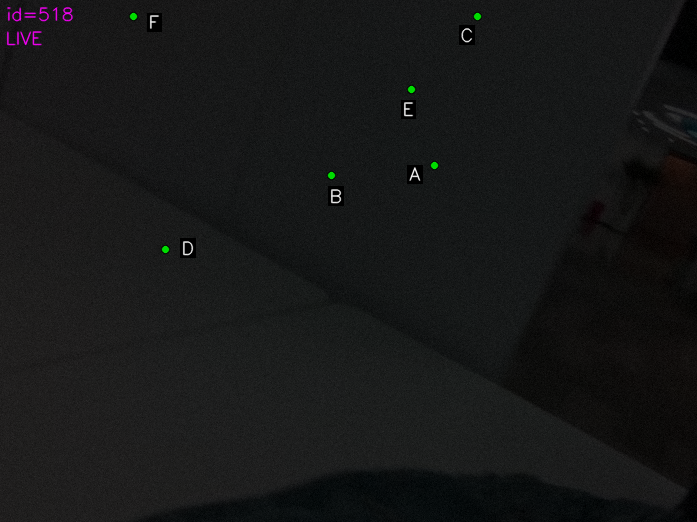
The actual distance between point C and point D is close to 38.8 cm.
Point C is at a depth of 74.1 cm.
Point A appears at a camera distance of 77.4 cm.
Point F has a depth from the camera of 87.3 cm.
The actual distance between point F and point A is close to 40.1 cm.
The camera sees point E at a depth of 77.4 cm.
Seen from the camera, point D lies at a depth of 72.2 cm.
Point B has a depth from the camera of 81.8 cm.
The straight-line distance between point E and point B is 12.9 cm.
